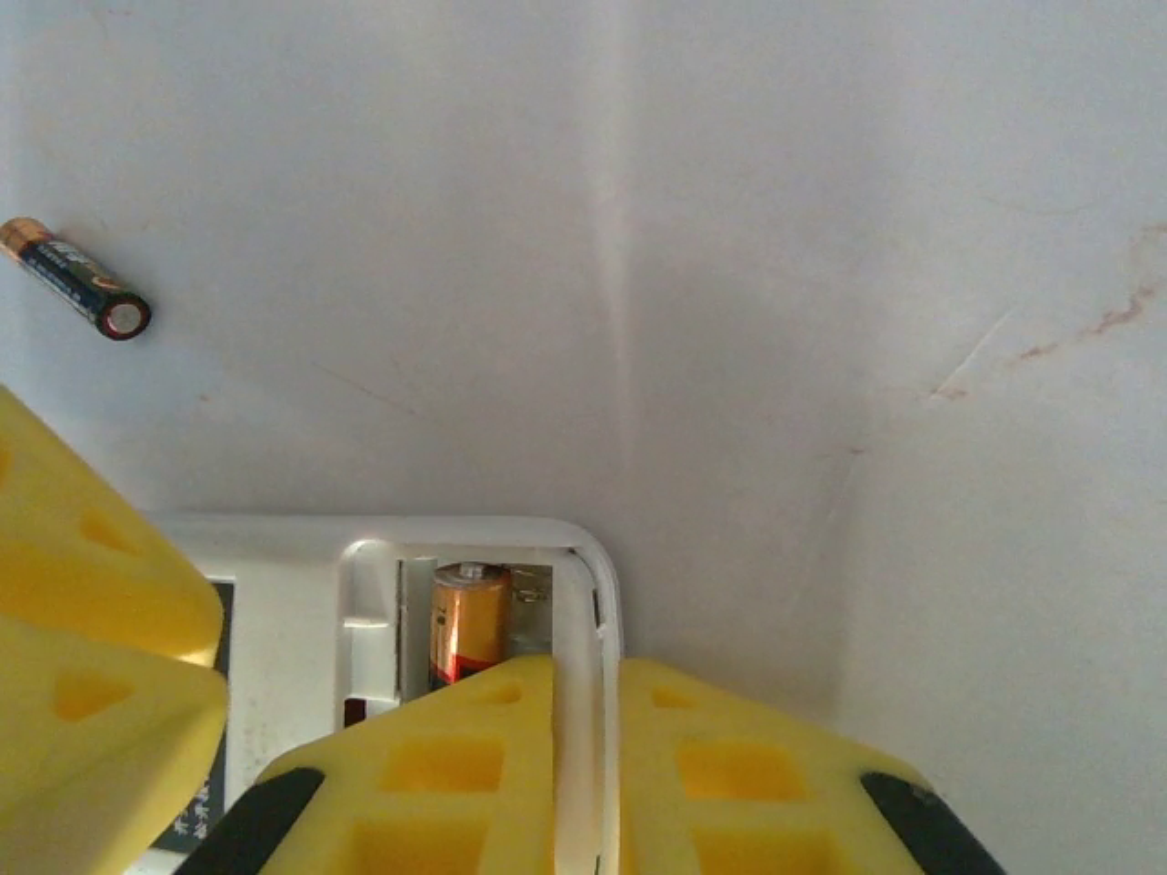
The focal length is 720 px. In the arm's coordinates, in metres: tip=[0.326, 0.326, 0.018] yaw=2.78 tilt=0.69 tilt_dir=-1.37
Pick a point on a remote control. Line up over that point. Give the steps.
Remote control: pixel (274, 638)
Spot straight below the gripper: (590, 693)
Offset right in the picture: about -0.037 m
Offset up in the picture: about 0.006 m
Picture right, in the arm's axes = (cos(yaw), sin(yaw)) = (cos(2.78), sin(2.78)) = (-0.935, 0.354)
Picture up, in the arm's axes = (-sin(yaw), cos(yaw)) = (-0.354, -0.935)
Move = offset right * picture right + offset up * picture up = -0.037 * (-0.935, 0.354) + 0.006 * (-0.354, -0.935) = (0.032, -0.019) m
Goal = tip + move = (0.326, 0.326) + (0.032, -0.019) = (0.358, 0.307) m
Distance to move = sqrt(0.032^2 + (-0.019)^2) = 0.037 m
Lined up already (within 0.02 m)? 0.037 >= 0.02, so no
